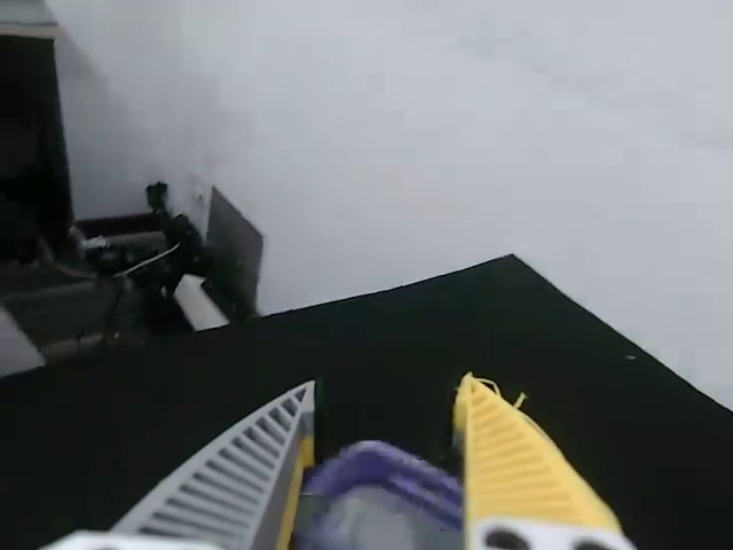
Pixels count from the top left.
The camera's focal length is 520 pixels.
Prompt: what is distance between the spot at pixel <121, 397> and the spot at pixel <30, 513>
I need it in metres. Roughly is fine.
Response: It's about 0.09 m.

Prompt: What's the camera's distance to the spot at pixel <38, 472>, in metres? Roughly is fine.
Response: The spot at pixel <38, 472> sits about 0.31 m away.

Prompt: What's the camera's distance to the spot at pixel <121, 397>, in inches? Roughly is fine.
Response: Depth: 14 in.

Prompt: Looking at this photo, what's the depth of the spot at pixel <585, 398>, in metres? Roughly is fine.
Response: The depth is 0.44 m.

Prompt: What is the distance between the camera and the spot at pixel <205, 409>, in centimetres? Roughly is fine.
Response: Depth: 36 cm.

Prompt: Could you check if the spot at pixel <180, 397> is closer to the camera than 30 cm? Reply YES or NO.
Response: NO

